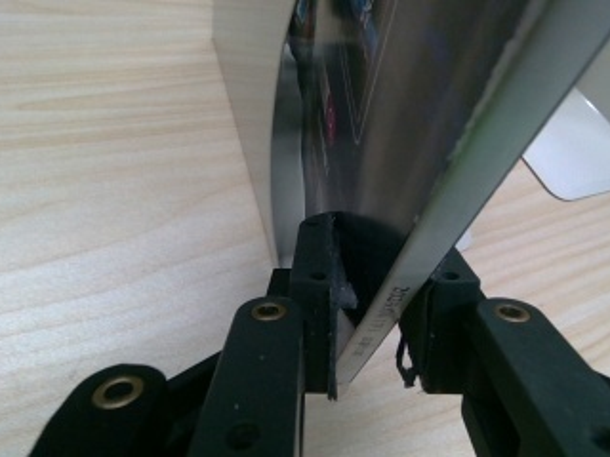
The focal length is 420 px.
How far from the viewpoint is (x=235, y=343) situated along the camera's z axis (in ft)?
0.21

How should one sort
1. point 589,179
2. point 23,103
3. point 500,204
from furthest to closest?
point 589,179
point 500,204
point 23,103

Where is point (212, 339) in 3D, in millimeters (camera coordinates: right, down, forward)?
(-27, 33, 126)

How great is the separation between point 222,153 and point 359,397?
10.4 centimetres

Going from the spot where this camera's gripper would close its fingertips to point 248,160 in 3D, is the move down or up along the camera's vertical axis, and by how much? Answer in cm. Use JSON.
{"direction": "up", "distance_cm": 3.4}

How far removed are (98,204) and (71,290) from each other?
0.103ft

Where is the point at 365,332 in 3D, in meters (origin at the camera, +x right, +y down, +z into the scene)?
(0.012, 0.021, 0.085)

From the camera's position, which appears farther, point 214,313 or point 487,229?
point 487,229

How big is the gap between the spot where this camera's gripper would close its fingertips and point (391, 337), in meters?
0.03

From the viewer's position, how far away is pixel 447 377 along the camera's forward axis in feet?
0.26

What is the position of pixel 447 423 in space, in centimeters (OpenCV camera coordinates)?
(4.4, 6.0, 12.4)

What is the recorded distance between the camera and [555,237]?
0.18m

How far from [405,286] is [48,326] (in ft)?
0.34

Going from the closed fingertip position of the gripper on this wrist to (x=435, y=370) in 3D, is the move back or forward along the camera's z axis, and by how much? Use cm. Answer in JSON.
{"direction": "back", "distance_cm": 3.4}

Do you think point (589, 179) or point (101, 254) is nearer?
point (101, 254)

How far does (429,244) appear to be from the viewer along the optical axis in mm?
62

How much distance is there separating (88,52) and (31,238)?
0.311 ft

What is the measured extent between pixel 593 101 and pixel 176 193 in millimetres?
253

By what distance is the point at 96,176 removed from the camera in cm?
14.9

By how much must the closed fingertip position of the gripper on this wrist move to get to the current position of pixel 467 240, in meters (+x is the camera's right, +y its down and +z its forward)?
(0.050, -0.002, 0.053)

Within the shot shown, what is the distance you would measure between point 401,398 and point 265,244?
0.07m

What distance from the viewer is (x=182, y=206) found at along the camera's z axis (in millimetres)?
149

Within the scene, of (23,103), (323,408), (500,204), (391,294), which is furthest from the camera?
(500,204)

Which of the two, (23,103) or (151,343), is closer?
(151,343)

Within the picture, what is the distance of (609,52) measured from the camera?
0.758 feet

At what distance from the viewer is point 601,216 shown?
192 mm

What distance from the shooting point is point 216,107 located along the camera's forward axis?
18.0 cm
